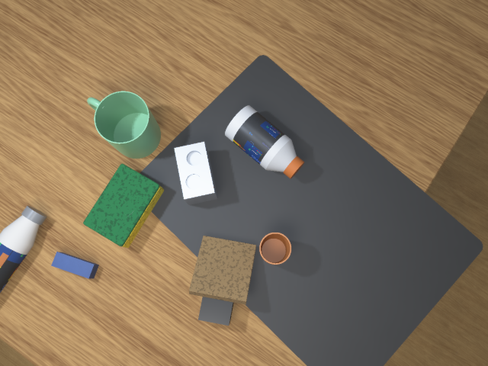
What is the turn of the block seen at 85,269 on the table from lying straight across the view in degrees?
18 deg
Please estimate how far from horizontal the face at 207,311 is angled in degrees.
0 deg
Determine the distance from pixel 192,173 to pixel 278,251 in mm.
159 millimetres
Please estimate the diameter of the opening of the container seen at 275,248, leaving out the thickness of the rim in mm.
37 millimetres
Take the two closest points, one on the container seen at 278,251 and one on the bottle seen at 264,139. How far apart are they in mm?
79 millimetres
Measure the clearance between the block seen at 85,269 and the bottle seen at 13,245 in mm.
35 millimetres
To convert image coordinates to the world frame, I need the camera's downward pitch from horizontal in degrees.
78 deg
